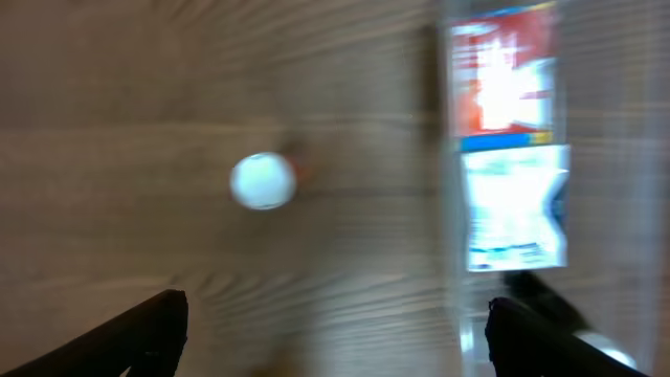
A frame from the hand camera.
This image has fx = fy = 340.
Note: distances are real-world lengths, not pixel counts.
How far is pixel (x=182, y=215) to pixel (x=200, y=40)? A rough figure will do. 7 inches
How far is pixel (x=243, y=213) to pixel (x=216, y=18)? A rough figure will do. 7 inches
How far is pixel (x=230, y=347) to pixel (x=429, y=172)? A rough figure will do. 11 inches
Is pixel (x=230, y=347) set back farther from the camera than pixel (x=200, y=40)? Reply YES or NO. YES
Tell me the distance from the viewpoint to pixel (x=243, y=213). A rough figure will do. 14 inches
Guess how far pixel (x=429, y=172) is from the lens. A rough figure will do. 13 inches
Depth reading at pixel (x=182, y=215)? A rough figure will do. 14 inches
